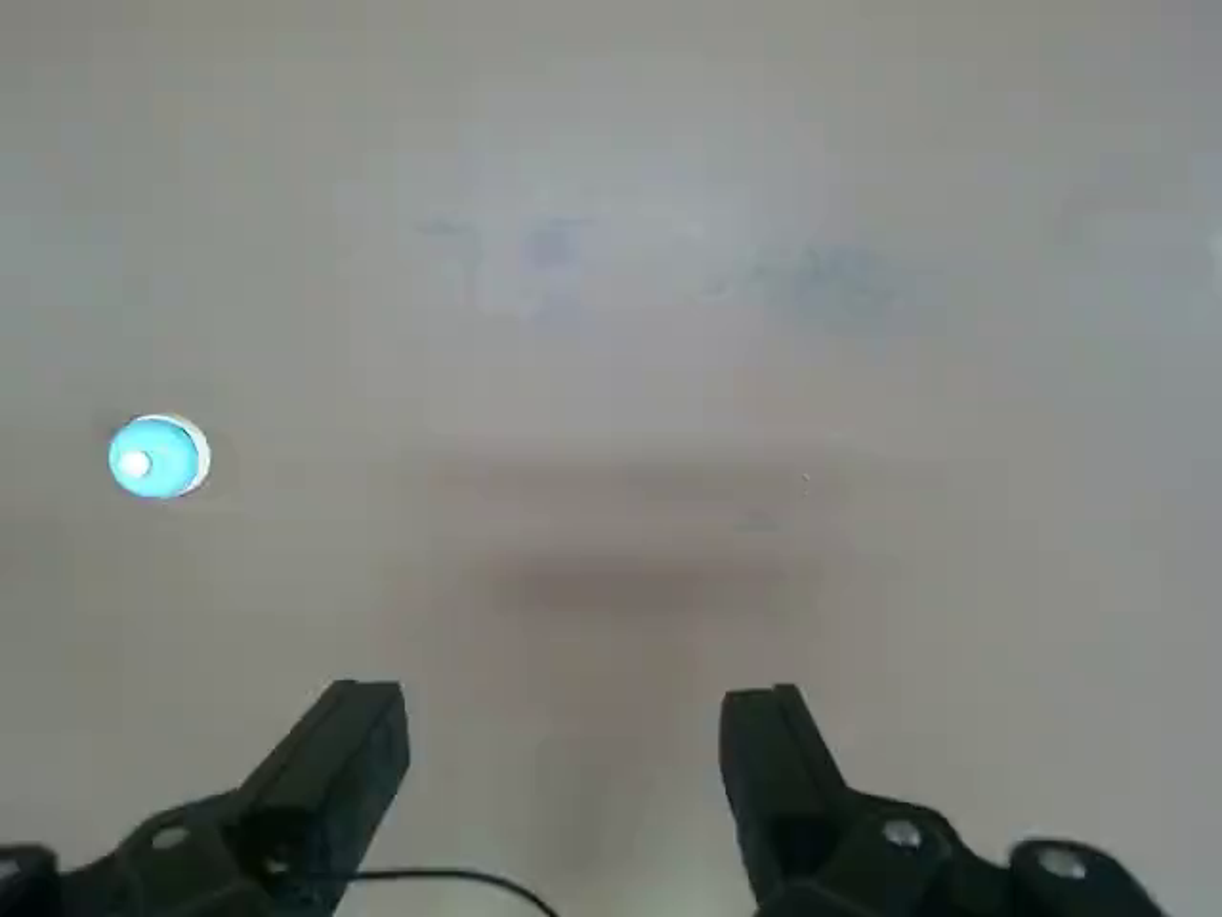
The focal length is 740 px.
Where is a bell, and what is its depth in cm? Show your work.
Position in the image: (155, 461)
Edge pixels: (159, 415), (159, 497)
Size in the image = 497 - 415 = 82 px
Real size ~ 6.1 cm
Distance from the camera = focal length * real size / size in the image = 740 * 6.1 / 82 = 55.0 cm
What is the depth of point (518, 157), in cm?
52.9
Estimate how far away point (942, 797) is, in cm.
64.1
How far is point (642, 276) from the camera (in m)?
0.55
